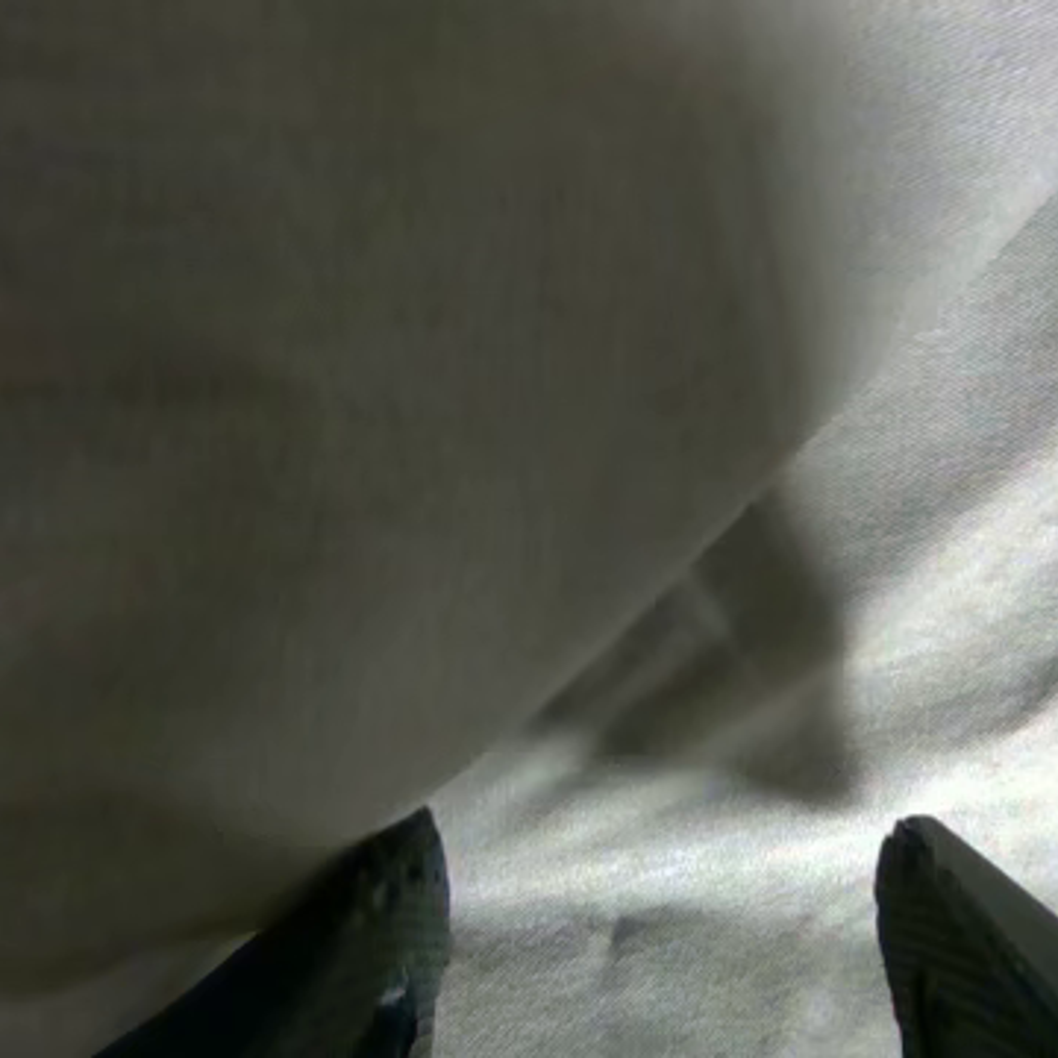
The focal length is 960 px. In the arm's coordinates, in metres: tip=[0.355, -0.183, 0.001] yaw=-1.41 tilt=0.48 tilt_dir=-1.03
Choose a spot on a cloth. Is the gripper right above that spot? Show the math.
Cloth: pixel (880, 395)
Spot straight below the gripper: (602, 802)
Gap right in the picture ≈ 0.035 m
Gap up in the picture ≈ 0.043 m
Picture right, in the arm's axes = (cos(yaw), sin(yaw)) = (cos(-1.41), sin(-1.41)) = (0.160, -0.987)
Picture up, in the arm's axes = (-sin(yaw), cos(yaw)) = (0.987, 0.160)
Move = gap right · picture right + gap up · picture up = 0.035 · (0.160, -0.987) + 0.043 · (0.987, 0.160) = (0.048, -0.028) m
Target = tip + move = (0.355, -0.183) + (0.048, -0.028) = (0.403, -0.211) m
Distance to move = √(0.048² + (-0.028)²) = 0.056 m
Lined up (within 0.02 m)? 0.056 ≥ 0.02, so no
